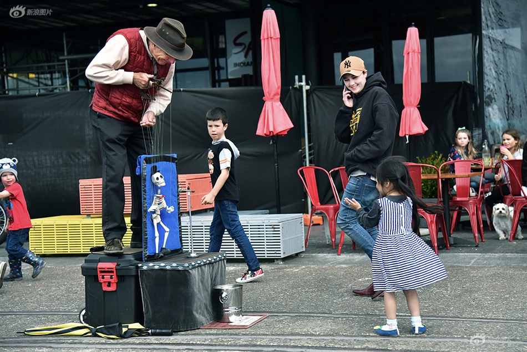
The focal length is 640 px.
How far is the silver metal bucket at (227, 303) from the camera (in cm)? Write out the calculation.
Endpoints: (227, 284), (227, 322)
Physical size ~ 26.7 cm
Size in pixels = 322 - 284 = 38 px
Distance = focal length * physical size / size in pixels = 640 * 26.7 / 38 = 449.7 cm
